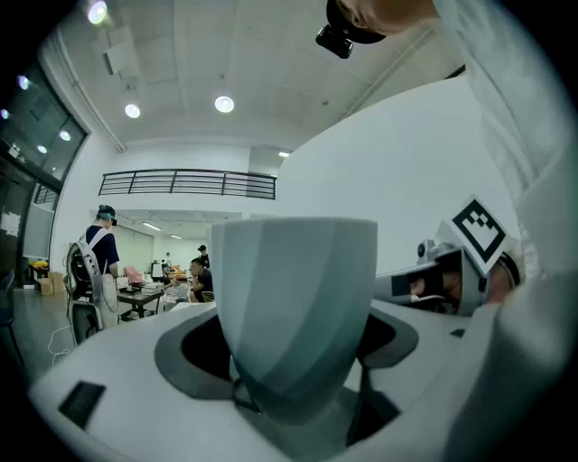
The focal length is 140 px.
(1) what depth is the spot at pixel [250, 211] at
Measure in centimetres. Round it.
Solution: Approx. 357 cm
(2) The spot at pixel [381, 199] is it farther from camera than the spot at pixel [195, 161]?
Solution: No
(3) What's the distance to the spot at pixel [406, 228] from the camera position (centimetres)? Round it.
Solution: Approx. 83 cm
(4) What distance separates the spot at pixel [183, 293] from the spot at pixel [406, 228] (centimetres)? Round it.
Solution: Approx. 454 cm
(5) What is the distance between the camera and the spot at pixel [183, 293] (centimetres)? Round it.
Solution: Approx. 291 cm
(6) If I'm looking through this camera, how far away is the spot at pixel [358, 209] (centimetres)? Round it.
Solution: Approx. 128 cm
